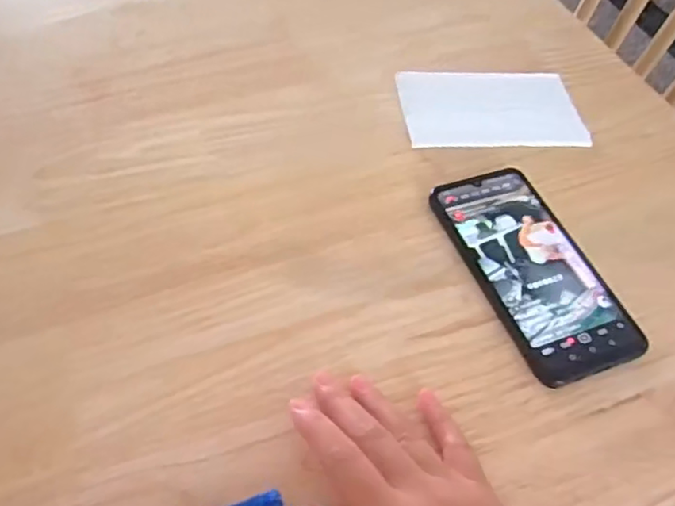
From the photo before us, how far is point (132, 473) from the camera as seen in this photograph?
30.8cm

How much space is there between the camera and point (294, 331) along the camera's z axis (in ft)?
1.196

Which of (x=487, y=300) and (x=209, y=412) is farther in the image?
(x=487, y=300)

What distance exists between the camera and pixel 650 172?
1.541 feet

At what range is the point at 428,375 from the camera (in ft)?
1.171

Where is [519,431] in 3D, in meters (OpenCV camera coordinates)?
(0.100, 0.099, 0.342)

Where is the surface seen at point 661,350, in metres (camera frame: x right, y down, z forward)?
(0.195, 0.059, 0.379)

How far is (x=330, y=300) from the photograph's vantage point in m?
0.380

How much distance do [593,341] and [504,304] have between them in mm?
55

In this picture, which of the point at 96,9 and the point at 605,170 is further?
the point at 96,9

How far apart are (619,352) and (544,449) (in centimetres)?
7.8

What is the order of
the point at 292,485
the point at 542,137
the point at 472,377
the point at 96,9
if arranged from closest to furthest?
the point at 292,485, the point at 472,377, the point at 542,137, the point at 96,9

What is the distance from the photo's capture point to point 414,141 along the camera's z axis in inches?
18.20

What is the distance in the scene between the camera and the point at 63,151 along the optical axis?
1.392ft

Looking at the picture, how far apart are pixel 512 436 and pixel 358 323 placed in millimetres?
106

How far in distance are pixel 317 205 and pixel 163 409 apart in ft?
0.567

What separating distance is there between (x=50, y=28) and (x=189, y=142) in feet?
0.570

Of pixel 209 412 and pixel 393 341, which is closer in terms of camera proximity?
pixel 209 412

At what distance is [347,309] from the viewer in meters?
0.376

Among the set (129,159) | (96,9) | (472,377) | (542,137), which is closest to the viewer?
(472,377)

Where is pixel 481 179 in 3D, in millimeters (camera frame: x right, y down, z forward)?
(102, -52, 437)

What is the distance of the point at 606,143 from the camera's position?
0.484 meters

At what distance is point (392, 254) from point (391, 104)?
0.480ft
